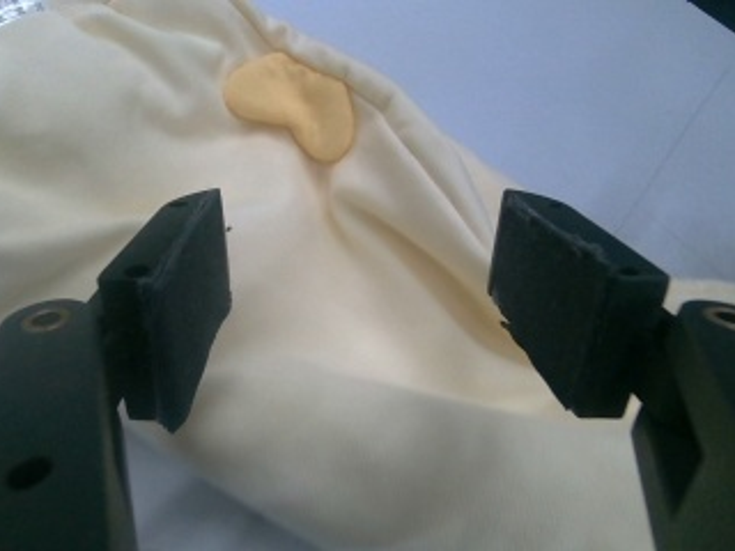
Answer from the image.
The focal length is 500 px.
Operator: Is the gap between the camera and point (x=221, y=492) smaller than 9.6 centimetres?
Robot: nope
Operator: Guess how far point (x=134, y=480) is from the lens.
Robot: 12.8 centimetres
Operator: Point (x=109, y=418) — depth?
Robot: 5.8 centimetres
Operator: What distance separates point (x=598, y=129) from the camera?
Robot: 27.5 centimetres
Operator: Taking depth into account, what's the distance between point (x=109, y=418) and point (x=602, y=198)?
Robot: 24.5 centimetres
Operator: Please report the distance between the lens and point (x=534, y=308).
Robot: 10.1 centimetres
